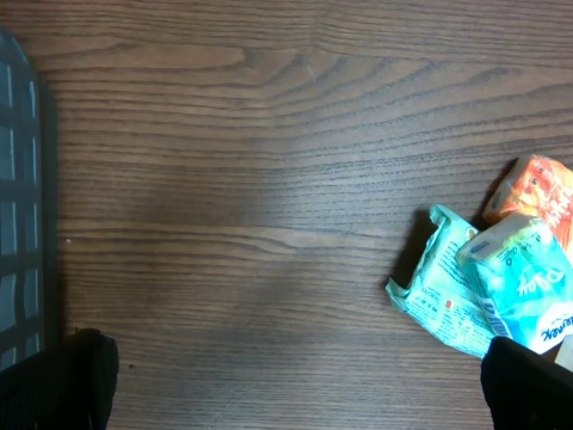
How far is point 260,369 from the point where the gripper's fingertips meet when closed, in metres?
0.189

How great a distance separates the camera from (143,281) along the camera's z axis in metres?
0.267

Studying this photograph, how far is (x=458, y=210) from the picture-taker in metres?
0.271

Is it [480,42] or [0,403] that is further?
[480,42]

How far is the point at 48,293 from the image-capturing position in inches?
9.28

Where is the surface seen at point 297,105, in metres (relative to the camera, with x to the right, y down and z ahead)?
(0.008, -0.076, 0.268)

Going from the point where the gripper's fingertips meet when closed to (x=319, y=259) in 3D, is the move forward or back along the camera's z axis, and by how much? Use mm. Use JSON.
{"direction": "forward", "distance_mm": 174}

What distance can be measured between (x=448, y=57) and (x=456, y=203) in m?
0.103

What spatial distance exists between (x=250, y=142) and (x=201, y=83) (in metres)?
0.053

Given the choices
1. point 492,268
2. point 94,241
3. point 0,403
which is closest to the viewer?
point 0,403

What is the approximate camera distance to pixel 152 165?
0.875ft

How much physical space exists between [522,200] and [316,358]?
17.3 cm

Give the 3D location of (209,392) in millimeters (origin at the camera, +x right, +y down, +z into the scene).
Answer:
(-53, 122, 268)

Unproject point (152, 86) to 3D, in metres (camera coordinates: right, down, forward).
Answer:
(-0.092, -0.088, 0.267)

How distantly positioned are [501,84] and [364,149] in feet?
0.362

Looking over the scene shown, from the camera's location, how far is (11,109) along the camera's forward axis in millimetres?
193

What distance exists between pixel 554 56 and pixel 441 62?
0.084 metres

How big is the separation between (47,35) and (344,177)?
0.224 metres

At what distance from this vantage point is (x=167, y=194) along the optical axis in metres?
0.267

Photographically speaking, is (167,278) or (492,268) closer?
(492,268)

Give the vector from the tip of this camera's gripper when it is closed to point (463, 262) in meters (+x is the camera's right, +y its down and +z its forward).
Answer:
(0.103, -0.006, 0.131)

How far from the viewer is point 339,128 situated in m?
0.269

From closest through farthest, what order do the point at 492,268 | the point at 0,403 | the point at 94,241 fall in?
the point at 0,403, the point at 492,268, the point at 94,241

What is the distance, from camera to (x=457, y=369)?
0.271 metres

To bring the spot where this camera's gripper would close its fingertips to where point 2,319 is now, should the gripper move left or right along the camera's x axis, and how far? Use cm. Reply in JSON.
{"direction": "left", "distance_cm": 13.4}

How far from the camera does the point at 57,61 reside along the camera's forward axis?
0.871 ft
